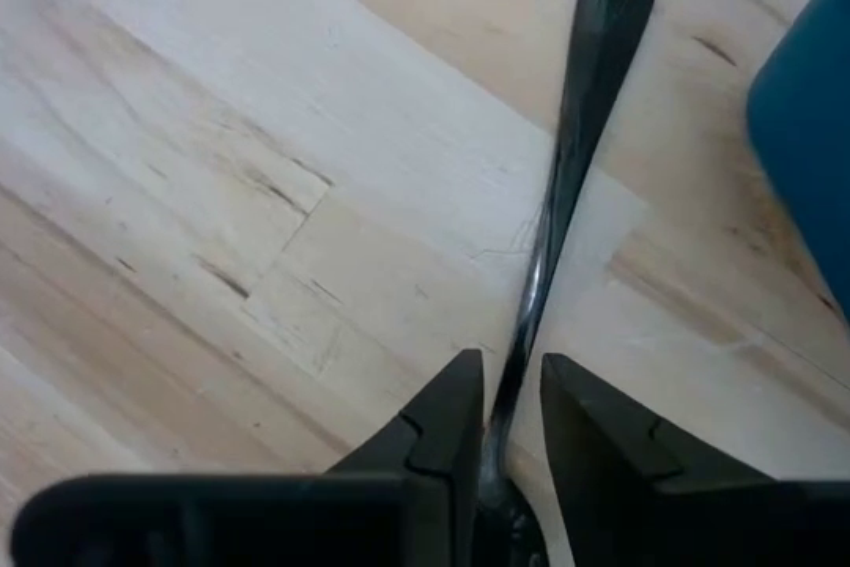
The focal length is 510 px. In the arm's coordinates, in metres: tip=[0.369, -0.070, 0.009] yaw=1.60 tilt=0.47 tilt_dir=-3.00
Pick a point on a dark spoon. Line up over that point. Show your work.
Dark spoon: pixel (617, 40)
Spot straight below the gripper: (511, 368)
Gap right in the image ≈ 0.029 m
Gap up in the image ≈ 0.087 m
Image right, in the arm's axes = (cos(yaw), sin(yaw)) = (cos(1.60), sin(1.60)) = (-0.029, 1.000)
Image up, in the arm's axes = (-sin(yaw), cos(yaw)) = (-1.000, -0.029)
Move = gap right × image right + gap up × image up = 0.029 × (-0.029, 1.000) + 0.087 × (-1.000, -0.029) = (-0.088, 0.026) m
New position = tip + move = (0.369, -0.070) + (-0.088, 0.026) = (0.281, -0.044) m
Length of the move = √((-0.088)² + 0.026²) = 0.092 m
Lined up already (within 0.02 m)? 0.092 ≥ 0.02, so no
